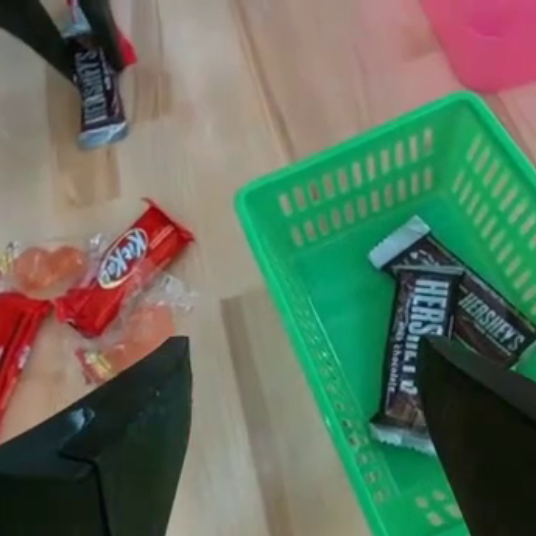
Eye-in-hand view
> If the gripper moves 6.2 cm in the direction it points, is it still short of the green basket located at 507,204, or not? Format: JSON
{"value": true}
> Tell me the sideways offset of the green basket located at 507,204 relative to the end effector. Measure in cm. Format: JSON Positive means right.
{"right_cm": 8.9}
